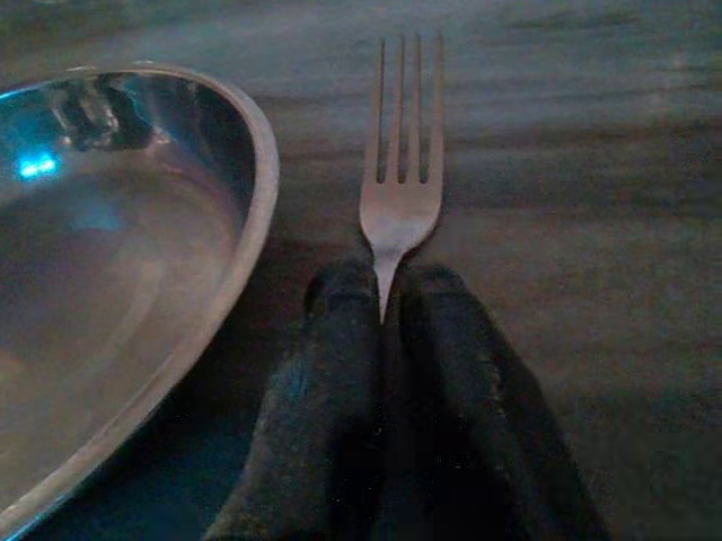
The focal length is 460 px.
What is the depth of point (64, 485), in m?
0.062
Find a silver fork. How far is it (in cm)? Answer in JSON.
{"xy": [399, 207], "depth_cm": 12.1}
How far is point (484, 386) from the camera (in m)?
0.066
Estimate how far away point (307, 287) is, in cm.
10.3
